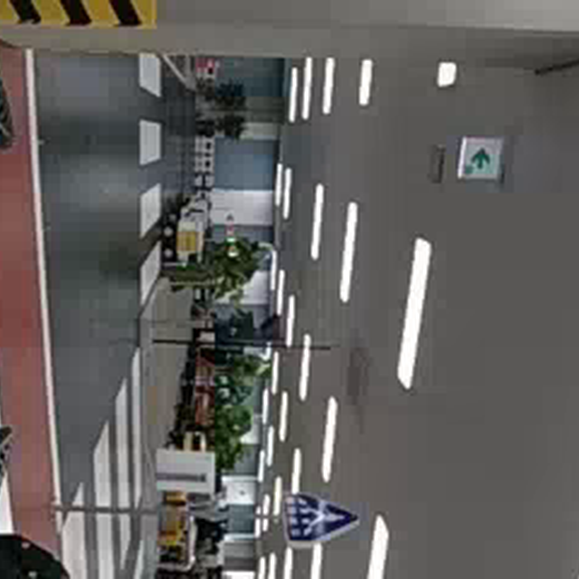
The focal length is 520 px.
Operator: Tell me the actual length of the blue pedestrian sign at <319, 522>. Measure in centimeters.
Robot: 49 centimeters
